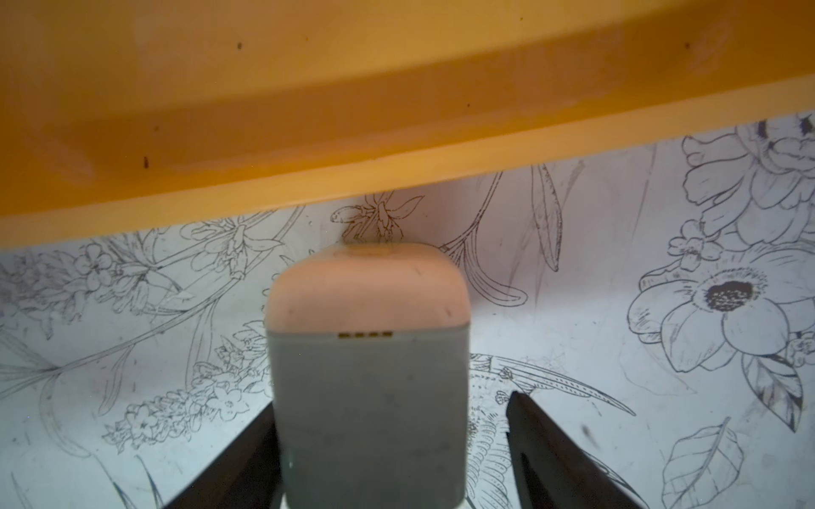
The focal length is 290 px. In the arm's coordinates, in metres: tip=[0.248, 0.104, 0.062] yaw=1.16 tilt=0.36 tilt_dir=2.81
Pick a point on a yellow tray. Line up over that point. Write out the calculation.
Yellow tray: at (182, 110)
Spot straight below the gripper: (405, 339)
Offset right in the picture: about -0.109 m
Offset up in the picture: about 0.108 m
Picture right, in the arm's axes = (cos(yaw), sin(yaw)) = (cos(1.16), sin(1.16)) = (0.399, 0.917)
Picture up, in the arm's axes = (-sin(yaw), cos(yaw)) = (-0.917, 0.399)
Move = offset right * picture right + offset up * picture up = -0.109 * (0.399, 0.917) + 0.108 * (-0.917, 0.399) = (-0.143, -0.057) m
Goal = tip + move = (0.248, 0.104) + (-0.143, -0.057) = (0.105, 0.047) m
Length of the move = sqrt((-0.143)^2 + (-0.057)^2) = 0.154 m
Lined up already (within 0.02 m)? 0.154 >= 0.02, so no
